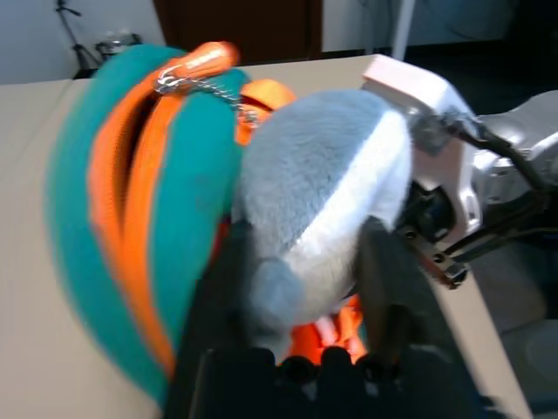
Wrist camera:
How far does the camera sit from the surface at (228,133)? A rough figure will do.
14 cm

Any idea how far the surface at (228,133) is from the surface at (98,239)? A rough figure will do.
6 cm

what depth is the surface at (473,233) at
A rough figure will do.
21 cm

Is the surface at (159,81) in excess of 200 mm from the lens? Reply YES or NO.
NO

